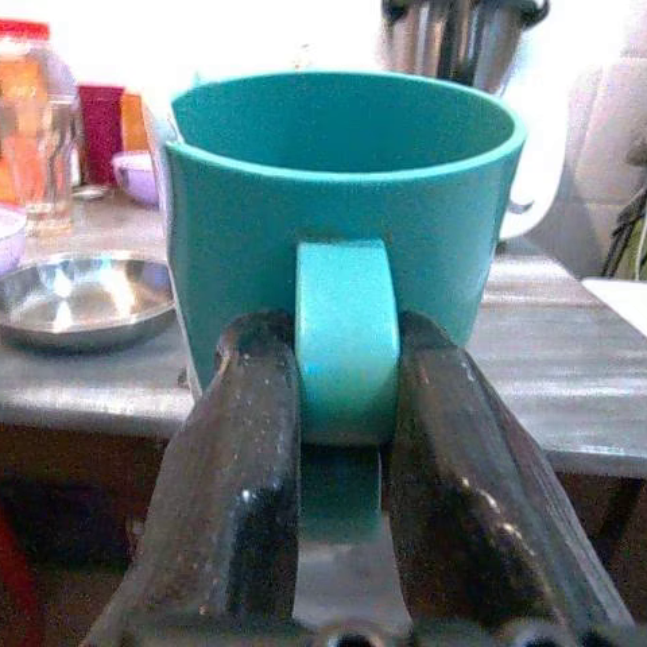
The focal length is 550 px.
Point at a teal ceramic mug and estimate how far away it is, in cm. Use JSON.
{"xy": [336, 198], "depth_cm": 8.2}
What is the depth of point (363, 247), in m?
0.085
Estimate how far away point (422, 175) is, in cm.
8.1
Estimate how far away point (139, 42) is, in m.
0.914
